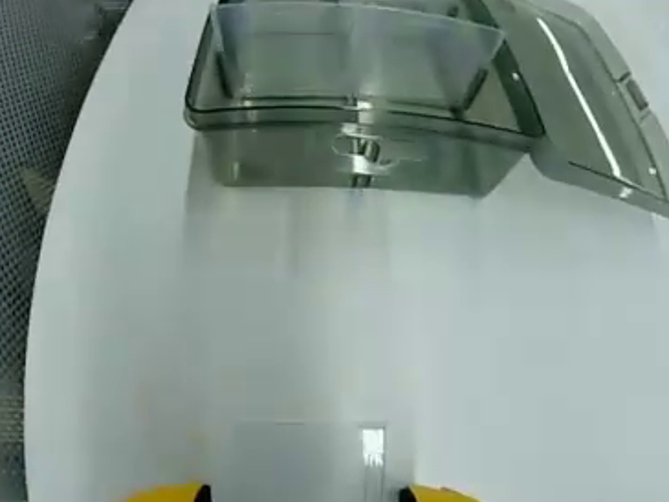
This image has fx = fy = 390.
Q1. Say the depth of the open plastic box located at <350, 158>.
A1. approximately 0.129 metres

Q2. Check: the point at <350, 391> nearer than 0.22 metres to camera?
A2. yep

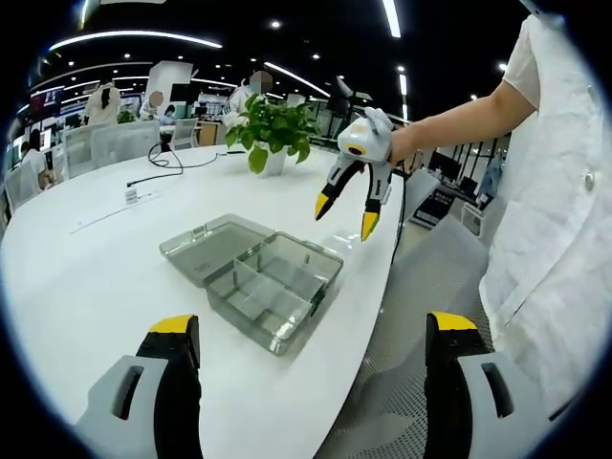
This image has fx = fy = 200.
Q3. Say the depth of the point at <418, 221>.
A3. approximately 2.781 metres

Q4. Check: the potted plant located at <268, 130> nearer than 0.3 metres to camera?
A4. nope

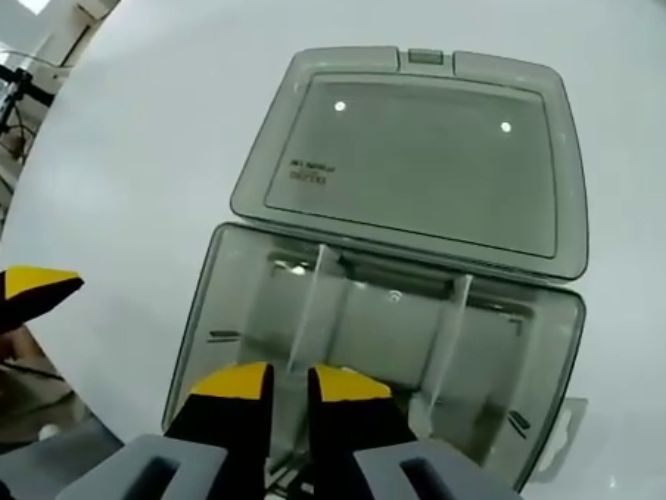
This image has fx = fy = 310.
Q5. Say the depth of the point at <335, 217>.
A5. approximately 0.140 metres

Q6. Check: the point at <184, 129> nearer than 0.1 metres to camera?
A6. nope

